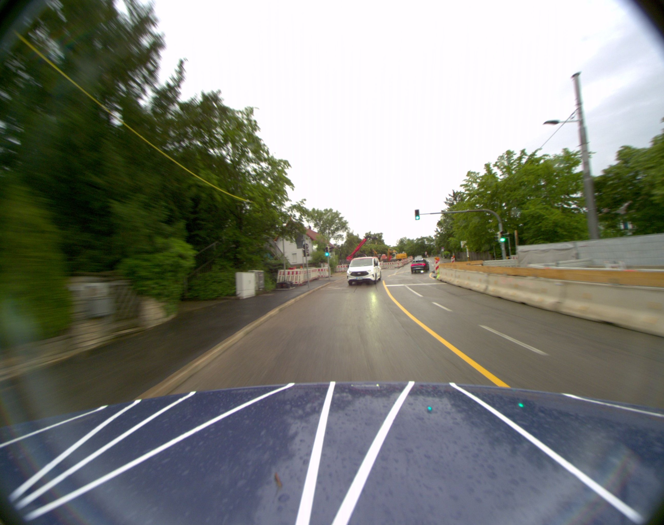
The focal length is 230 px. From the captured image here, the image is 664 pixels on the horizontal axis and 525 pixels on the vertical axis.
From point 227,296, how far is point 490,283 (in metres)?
11.3

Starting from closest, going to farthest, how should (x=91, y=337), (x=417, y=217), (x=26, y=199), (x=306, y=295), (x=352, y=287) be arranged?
(x=91, y=337)
(x=26, y=199)
(x=306, y=295)
(x=352, y=287)
(x=417, y=217)

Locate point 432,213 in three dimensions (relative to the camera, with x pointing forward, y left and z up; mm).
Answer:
(20946, -8876, 4630)

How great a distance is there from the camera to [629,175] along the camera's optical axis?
461 inches

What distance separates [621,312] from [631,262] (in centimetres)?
827

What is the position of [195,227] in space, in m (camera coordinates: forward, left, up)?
(14.45, 8.55, 2.31)

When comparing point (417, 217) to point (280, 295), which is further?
point (417, 217)

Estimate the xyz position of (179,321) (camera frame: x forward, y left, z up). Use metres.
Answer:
(7.04, 4.64, -1.71)

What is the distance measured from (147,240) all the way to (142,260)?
1.73 ft

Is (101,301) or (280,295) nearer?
(101,301)

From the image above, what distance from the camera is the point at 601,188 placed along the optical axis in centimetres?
1234

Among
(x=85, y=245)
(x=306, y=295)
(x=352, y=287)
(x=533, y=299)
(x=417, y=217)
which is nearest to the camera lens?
(x=85, y=245)

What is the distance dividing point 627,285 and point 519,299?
285 centimetres

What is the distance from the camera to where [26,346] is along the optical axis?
11.4 feet

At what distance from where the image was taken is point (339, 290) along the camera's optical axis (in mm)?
13673

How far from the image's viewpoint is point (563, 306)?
600 centimetres

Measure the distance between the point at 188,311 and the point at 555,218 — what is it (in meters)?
23.9

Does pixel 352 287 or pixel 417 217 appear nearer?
pixel 352 287

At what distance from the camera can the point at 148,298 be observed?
5.73 metres

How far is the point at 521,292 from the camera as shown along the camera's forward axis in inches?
298

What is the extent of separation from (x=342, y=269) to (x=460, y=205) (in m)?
18.7

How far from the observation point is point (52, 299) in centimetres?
391

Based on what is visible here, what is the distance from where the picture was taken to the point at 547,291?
6509mm
